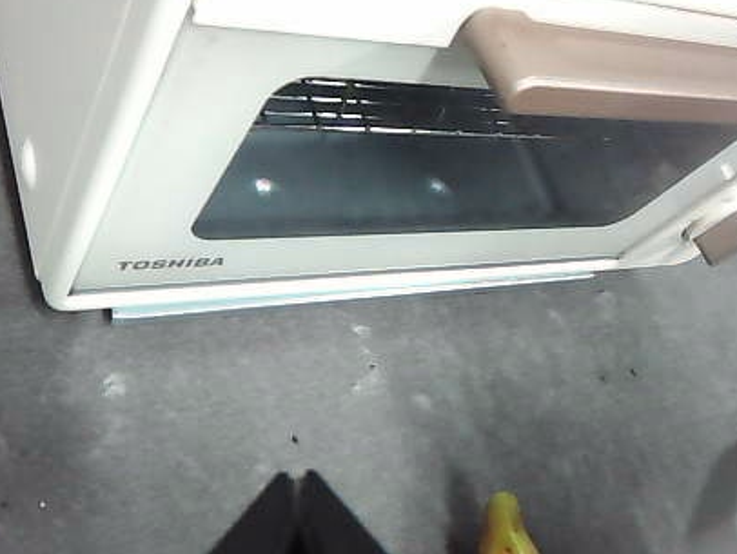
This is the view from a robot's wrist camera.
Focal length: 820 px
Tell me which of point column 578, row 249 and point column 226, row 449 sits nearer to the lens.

Point column 226, row 449.

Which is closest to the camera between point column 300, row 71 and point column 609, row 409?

Point column 300, row 71.

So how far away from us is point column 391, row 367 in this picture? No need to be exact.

About 391 mm.

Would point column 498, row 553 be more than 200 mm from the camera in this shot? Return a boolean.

True

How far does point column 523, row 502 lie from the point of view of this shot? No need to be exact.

About 390 mm.

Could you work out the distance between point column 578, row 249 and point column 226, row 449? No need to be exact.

About 207 mm.

